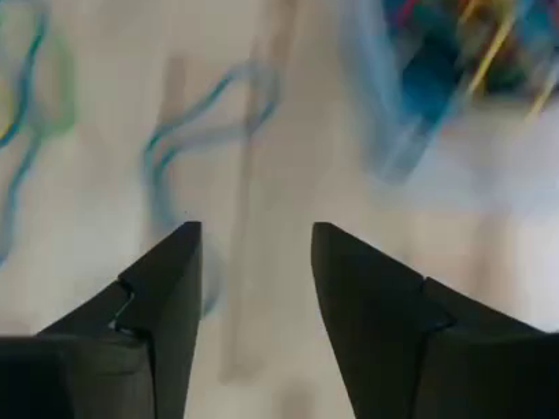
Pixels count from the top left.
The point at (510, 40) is 3.8 centimetres above the table.
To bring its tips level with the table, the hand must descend 10.6 centimetres.
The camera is 21.5 centimetres above the table.
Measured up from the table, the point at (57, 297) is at 0.0 centimetres.
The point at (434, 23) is 2.7 centimetres above the table.
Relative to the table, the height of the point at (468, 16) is 3.4 centimetres.
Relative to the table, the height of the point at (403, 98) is 2.3 centimetres.
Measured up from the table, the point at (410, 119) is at 2.5 centimetres.
